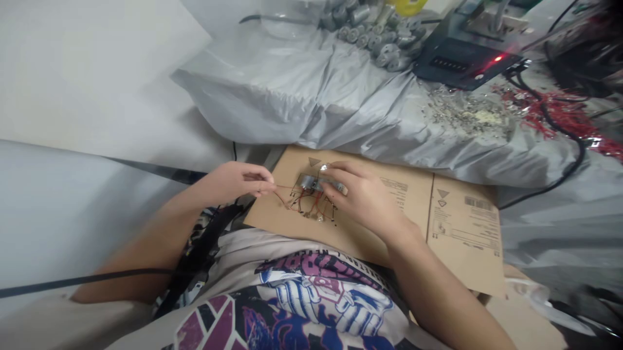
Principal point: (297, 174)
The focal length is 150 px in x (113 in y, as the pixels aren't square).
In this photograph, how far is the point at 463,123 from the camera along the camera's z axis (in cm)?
24.2

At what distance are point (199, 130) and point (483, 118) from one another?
62.0 centimetres

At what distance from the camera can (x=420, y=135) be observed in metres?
0.241

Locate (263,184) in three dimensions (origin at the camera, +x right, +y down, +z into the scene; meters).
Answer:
(-0.056, 0.022, 0.252)

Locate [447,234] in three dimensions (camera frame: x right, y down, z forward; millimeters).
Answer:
(312, 165, 320)

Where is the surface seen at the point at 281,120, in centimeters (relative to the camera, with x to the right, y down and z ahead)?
(-2.8, -12.2, 26.0)

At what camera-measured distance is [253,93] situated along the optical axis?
9.26 inches

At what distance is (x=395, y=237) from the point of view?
0.606 ft

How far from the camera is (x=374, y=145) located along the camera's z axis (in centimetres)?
29.9

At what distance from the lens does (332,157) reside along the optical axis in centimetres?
36.5

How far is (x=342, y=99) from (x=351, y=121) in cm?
4.4

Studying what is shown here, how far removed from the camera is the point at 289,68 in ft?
0.822

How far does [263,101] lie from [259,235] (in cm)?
31.9

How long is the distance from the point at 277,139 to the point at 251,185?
128 millimetres

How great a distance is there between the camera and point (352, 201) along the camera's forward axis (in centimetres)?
21.0

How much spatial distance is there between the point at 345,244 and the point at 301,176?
19.6 centimetres

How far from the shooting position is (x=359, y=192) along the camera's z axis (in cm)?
20.3

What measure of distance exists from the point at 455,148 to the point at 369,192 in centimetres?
19.9
